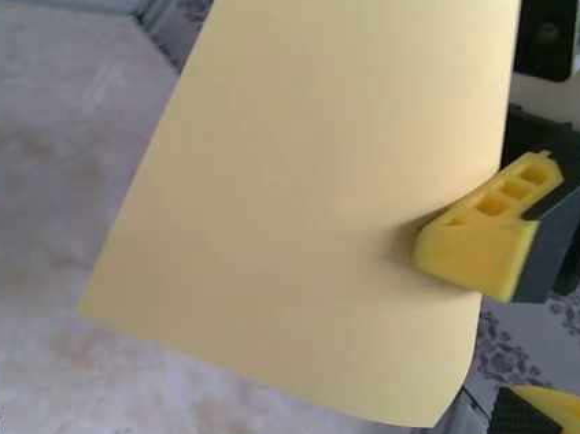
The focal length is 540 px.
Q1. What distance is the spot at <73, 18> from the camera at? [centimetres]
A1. Roughly 70.4 cm

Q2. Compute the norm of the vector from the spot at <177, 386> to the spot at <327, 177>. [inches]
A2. Roughly 13.1 in

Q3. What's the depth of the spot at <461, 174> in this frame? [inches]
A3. Roughly 7.9 in

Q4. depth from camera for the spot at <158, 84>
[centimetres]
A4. Roughly 75.5 cm

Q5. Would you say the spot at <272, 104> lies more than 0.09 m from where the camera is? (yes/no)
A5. Yes

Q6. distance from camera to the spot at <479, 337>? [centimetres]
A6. Roughly 79.7 cm

